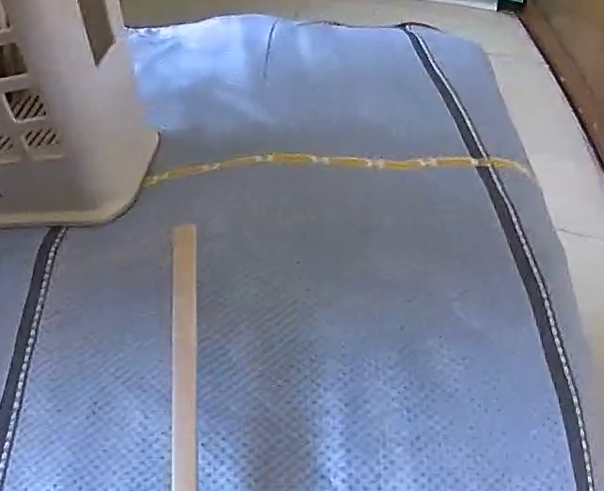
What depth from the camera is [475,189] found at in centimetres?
21.2

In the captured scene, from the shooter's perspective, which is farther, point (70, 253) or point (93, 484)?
point (70, 253)

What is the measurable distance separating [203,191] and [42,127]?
6.3 cm

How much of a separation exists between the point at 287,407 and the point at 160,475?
38mm

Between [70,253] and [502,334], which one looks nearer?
[502,334]

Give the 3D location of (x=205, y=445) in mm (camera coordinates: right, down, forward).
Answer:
(-24, 51, 140)

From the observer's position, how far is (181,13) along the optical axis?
52.82 inches

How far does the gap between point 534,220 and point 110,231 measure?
0.503ft

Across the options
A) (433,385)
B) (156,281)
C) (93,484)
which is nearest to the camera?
(93,484)

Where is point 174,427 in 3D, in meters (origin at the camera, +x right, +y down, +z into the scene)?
(-0.031, 0.044, 0.133)

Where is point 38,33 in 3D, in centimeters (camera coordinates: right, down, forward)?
(-7.3, -6.6, 15.1)

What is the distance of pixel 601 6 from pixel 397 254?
107.2 cm

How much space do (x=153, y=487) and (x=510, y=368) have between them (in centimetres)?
10.4

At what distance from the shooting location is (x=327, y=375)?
15.6 centimetres

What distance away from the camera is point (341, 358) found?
16.0 centimetres

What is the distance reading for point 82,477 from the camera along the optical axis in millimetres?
133

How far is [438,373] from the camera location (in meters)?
0.16

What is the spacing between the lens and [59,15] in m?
0.15

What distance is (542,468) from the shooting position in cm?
13.5

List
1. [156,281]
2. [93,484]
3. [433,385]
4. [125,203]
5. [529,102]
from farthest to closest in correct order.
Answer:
[529,102], [125,203], [156,281], [433,385], [93,484]

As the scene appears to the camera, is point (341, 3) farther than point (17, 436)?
Yes

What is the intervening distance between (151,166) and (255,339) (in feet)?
0.31

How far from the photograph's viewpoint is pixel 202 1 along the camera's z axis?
139.4 centimetres
